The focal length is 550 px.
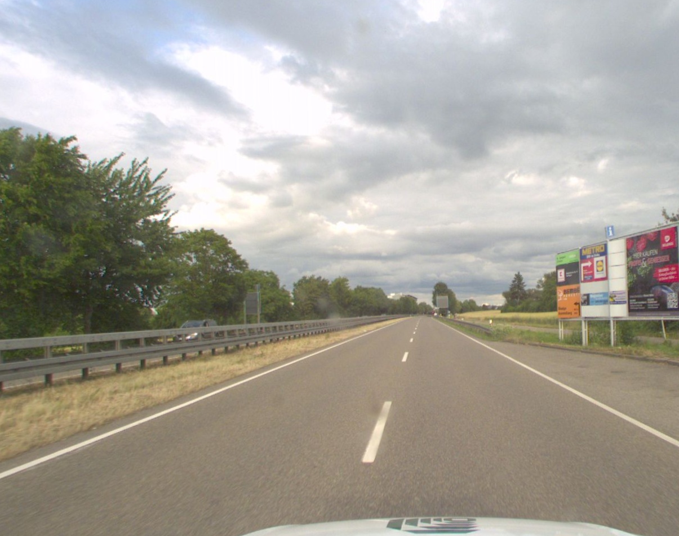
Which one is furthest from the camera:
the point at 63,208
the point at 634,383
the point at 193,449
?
the point at 63,208

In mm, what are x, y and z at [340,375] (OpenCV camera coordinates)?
(124, 2696, 13769)

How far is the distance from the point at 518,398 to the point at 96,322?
33.4 meters

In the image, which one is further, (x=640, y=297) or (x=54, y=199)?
(x=54, y=199)

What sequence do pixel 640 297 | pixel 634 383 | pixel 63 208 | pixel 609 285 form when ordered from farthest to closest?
pixel 63 208 → pixel 609 285 → pixel 640 297 → pixel 634 383

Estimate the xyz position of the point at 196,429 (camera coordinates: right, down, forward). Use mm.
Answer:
(-1889, 2205, 7736)

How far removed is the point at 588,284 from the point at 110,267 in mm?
30429

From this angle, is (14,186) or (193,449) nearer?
(193,449)

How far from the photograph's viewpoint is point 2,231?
29532 mm

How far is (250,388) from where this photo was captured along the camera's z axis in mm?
11822

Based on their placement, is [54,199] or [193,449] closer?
[193,449]

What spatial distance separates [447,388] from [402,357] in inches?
323

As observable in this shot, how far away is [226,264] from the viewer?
59036mm

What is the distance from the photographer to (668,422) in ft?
21.9

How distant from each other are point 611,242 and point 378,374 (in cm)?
1053

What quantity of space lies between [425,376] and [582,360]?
19.1 ft

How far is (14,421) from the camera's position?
27.7ft

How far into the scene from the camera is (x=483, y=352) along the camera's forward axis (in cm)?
2000

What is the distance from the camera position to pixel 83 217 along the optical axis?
96.9ft

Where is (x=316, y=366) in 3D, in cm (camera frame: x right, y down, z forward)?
(-56, 294, 1656)

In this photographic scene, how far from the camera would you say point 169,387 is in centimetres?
1161

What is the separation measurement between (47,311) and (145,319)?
6.87m

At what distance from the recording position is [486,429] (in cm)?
683
